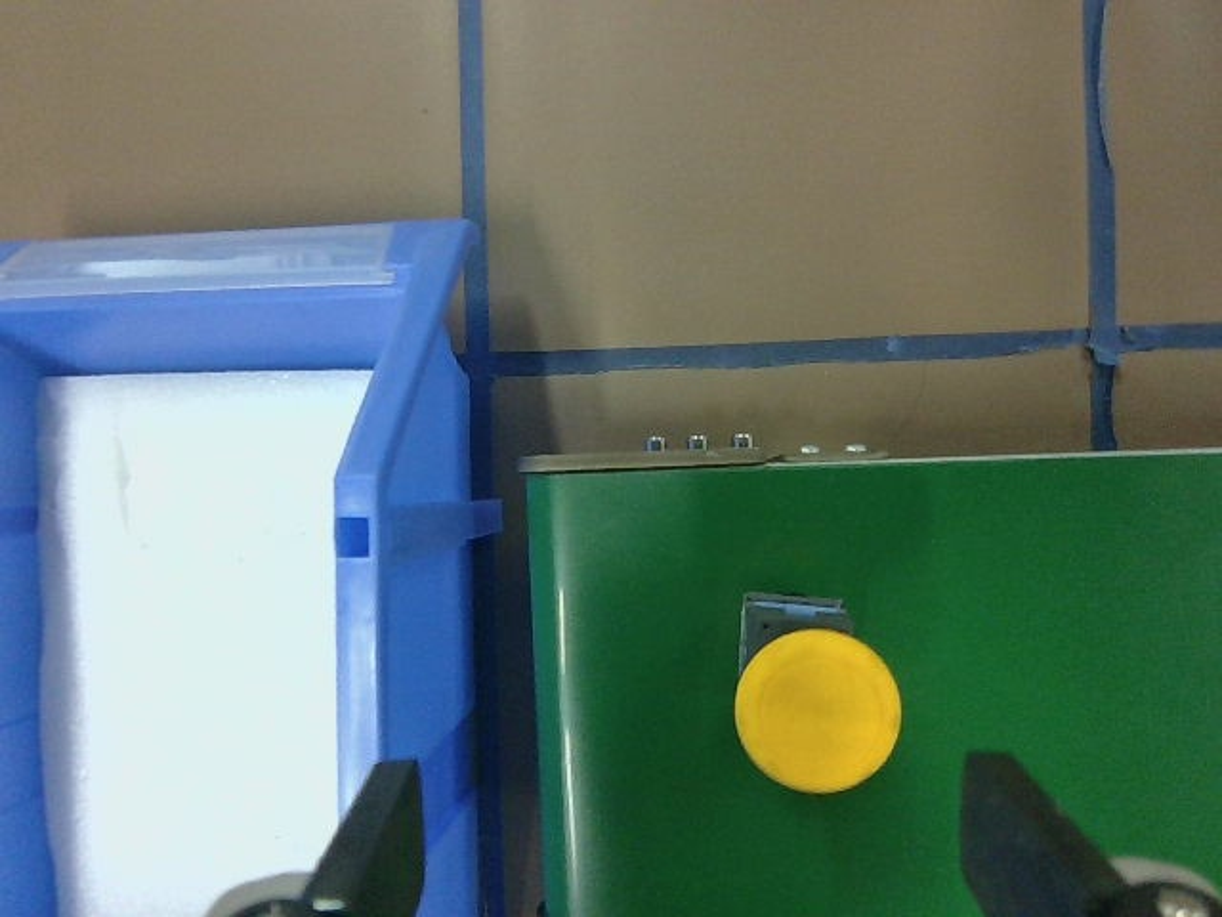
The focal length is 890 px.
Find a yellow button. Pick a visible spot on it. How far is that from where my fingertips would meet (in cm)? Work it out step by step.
Where the fingertips would meet: pixel (684, 779), depth ≈ 16.0 cm
Yellow button: pixel (816, 702), depth ≈ 26.0 cm
Ahead = object depth - fingertip depth = 26.0 - 16.0 = 10.0 cm
Right of the fingertips ≈ 4.6 cm
Down from the fingertips ≈ 1.3 cm
Total distance = √(ahead² + right² + down²) = √(10.0² + 4.6² + 1.3²) = 11.1 cm
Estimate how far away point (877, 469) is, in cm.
27.6
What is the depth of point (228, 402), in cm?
34.2
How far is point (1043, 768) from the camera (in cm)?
27.0
